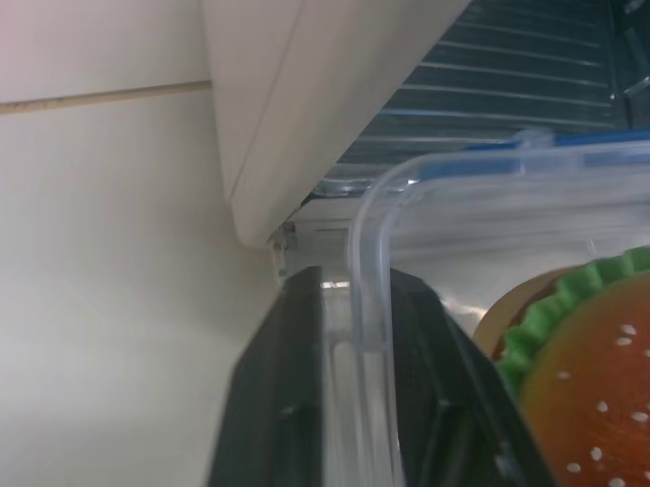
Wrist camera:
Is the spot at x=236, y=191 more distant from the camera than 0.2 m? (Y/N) N
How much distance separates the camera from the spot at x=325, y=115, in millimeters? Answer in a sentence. Relative to the camera, the spot at x=325, y=115 sits at a depth of 73 mm.
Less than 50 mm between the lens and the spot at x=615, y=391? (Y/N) N
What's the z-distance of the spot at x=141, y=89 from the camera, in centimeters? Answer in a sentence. Measured from the camera, the spot at x=141, y=89 is 18.1 cm away.
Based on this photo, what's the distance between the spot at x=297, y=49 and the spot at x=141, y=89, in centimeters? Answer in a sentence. A straight line from the spot at x=297, y=49 to the spot at x=141, y=89 would be 13.9 cm long.
